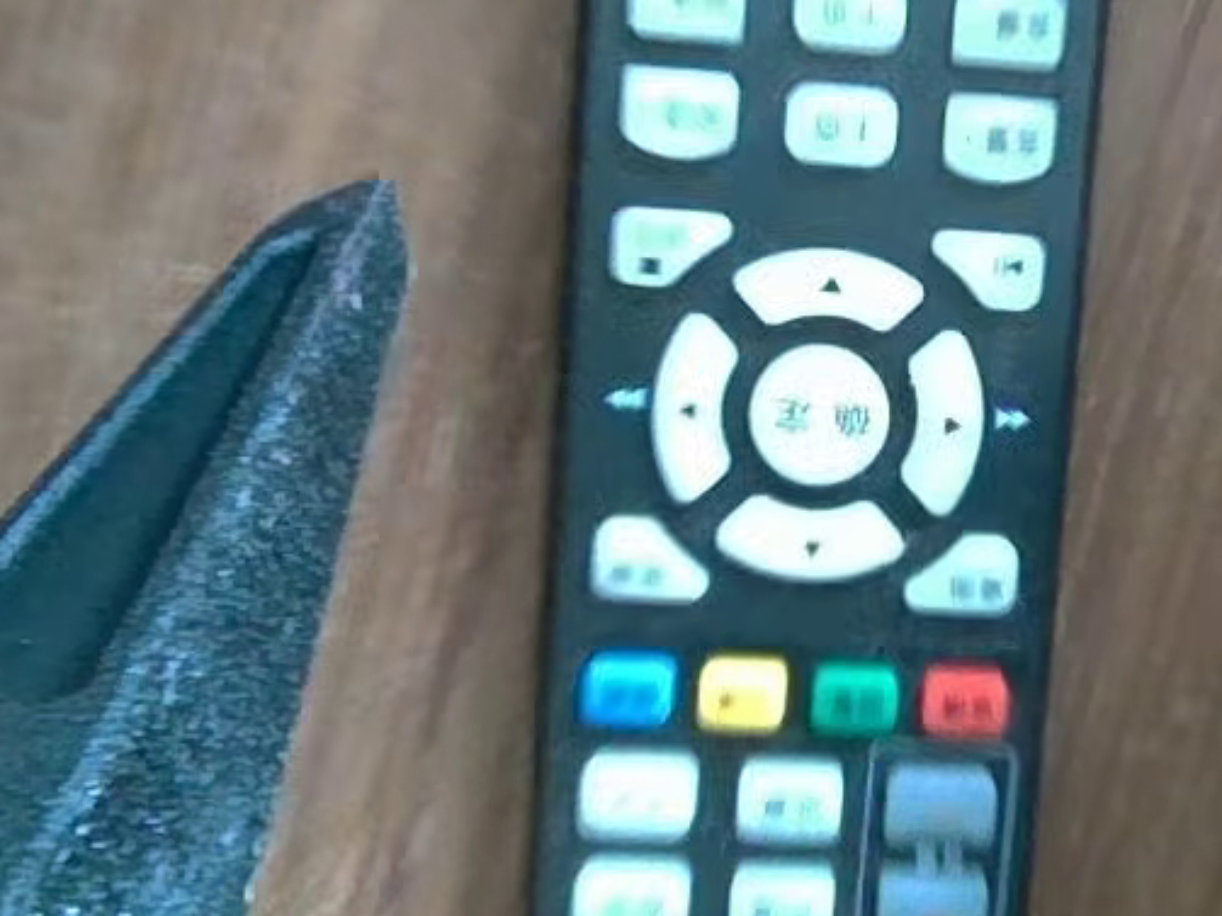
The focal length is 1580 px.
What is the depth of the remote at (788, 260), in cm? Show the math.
Real size ≈ 4.7 cm
Edges: (569, 246), (1076, 279)
Size in the image = √((1076 − 569)² + (279 − 246)²) = 508 px
Depth = focal length × real size / size in the image = 1580 × 4.7 / 508 = 14.6 cm
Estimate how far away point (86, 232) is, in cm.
15.7
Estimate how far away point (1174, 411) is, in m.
0.168
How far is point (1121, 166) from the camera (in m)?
0.165
